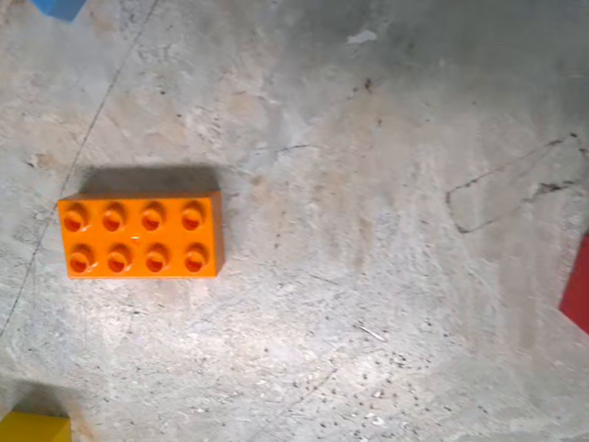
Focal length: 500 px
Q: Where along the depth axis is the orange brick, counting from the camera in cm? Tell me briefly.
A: From where the picture was taken, the orange brick is about 20.1 cm away.
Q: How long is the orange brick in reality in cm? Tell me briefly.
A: At full length, the orange brick measures close to 6.6 cm.
